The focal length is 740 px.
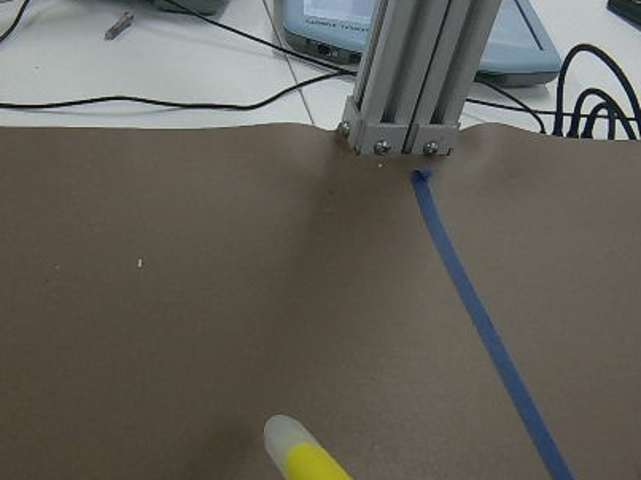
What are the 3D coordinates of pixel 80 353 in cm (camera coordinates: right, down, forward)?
(-9.8, 4.7, 30.8)

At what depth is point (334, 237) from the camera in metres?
0.39

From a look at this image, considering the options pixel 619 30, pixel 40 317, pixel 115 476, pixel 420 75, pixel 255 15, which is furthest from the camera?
pixel 619 30

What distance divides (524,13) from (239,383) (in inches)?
27.02

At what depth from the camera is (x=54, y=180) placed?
1.263ft

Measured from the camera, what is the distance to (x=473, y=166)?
0.46 m

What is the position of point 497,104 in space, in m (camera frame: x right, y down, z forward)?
(0.174, -0.134, 0.721)

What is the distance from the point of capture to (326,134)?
1.496 ft

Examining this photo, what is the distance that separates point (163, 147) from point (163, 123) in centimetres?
21.1

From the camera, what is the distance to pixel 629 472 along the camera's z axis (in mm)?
313

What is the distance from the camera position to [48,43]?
26.72 inches

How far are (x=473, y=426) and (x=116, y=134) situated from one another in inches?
9.92

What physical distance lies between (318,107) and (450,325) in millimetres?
370

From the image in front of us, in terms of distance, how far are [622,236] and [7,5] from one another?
0.59 m

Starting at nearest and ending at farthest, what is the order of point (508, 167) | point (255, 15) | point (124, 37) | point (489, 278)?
1. point (489, 278)
2. point (508, 167)
3. point (124, 37)
4. point (255, 15)

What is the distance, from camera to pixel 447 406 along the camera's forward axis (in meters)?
0.32

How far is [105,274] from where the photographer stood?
343 millimetres

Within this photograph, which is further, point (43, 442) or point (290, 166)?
point (290, 166)

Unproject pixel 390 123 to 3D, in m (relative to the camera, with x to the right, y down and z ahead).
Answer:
(0.042, -0.069, 0.436)

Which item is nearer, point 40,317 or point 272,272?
point 40,317

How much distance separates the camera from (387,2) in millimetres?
397

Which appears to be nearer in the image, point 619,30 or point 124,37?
point 124,37

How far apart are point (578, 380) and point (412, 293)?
9.0 cm
